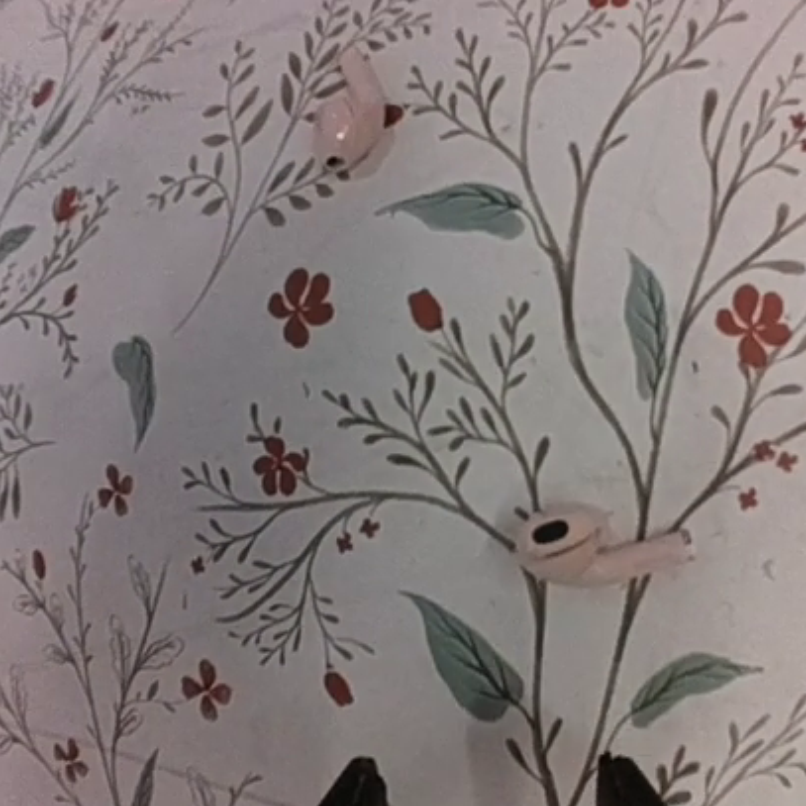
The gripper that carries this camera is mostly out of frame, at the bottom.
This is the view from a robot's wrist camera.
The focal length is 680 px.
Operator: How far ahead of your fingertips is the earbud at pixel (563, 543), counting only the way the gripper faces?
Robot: About 42 millimetres
